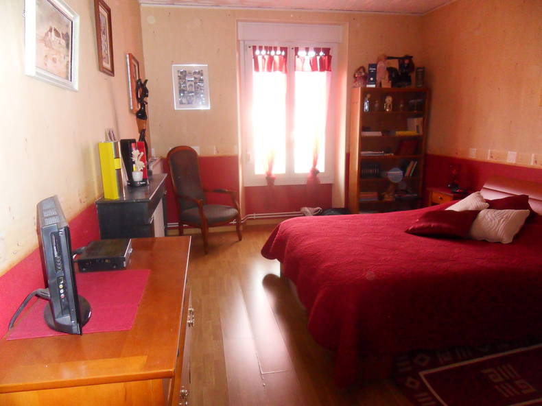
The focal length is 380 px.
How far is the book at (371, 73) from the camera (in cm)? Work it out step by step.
Opposite edges: (372, 63), (371, 86)
Actual size ≈ 28.6 cm
Size in pixels = √((372 − 371)² + (86 − 63)²) = 23 px
Depth = focal length × actual size ÷ size in pixels = 380 × 28.6 ÷ 23 = 472.5 cm
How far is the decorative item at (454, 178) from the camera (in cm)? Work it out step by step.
Opposite edges: (454, 164), (453, 190)
Actual size ≈ 26.7 cm
Size in pixels = √((454 − 453)² + (190 − 164)²) = 26 px
Depth = focal length × actual size ÷ size in pixels = 380 × 26.7 ÷ 26 = 390.2 cm
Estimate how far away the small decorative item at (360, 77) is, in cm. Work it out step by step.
Opposite edges: (360, 65), (360, 87)
Actual size ≈ 26.2 cm
Size in pixels = 87 − 65 = 22 px
Depth = focal length × actual size ÷ size in pixels = 380 × 26.2 ÷ 22 = 452.5 cm
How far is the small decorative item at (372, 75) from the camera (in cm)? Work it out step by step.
Opposite edges: (372, 63), (371, 86)
Actual size ≈ 28.7 cm
Size in pixels = √((372 − 371)² + (86 − 63)²) = 23 px
Depth = focal length × actual size ÷ size in pixels = 380 × 28.7 ÷ 23 = 474.2 cm
